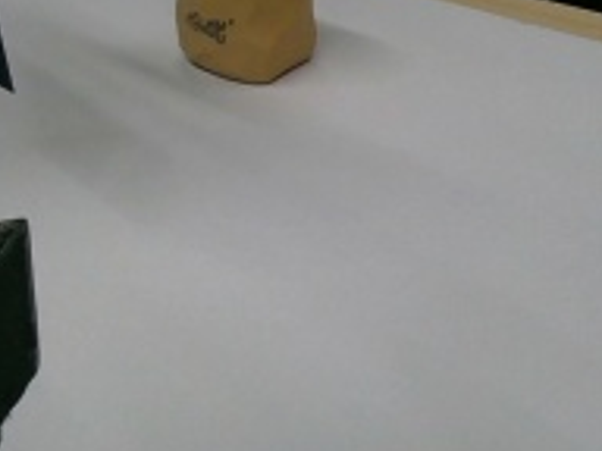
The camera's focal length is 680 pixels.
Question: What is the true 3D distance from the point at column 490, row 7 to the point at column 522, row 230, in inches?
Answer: 11.9

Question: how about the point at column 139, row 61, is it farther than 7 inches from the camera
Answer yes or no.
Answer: yes

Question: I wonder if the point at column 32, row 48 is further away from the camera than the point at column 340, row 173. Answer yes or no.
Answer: yes

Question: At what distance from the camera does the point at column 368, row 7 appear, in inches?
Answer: 18.8

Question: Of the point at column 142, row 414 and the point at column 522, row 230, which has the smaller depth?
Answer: point at column 142, row 414

